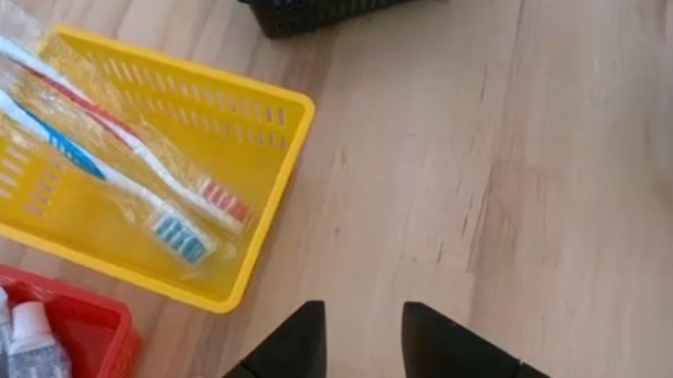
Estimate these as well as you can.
end effector to the yellow basket at pixel (133, 161) axial (millimeters): 163
L/R of the yellow basket at pixel (133, 161) w.r.t. gripper: left
the yellow basket at pixel (133, 161) above/below tool axis (wrist cam) (millimeters; use signs: + is down): -6
